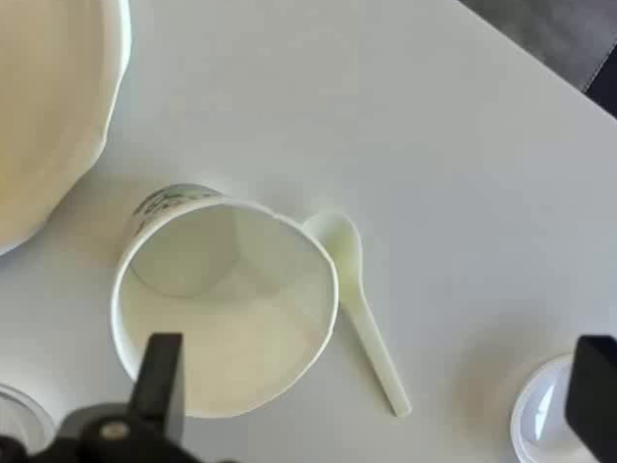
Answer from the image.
Say the depth of the spot at (379, 266). Give it in cm.
Answer:
roughly 41.0 centimeters
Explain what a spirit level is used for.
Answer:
A spirit level is used to check whether a surface is perfectly horizontal or vertical.
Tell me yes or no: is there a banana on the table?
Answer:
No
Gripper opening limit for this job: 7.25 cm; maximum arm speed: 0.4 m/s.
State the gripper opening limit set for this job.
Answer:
The gripper opening limit is 7.25 cm.
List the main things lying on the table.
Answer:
A paper cup, a plastic spoon, a large bowl, clear round plastic items
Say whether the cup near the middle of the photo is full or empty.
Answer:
Empty
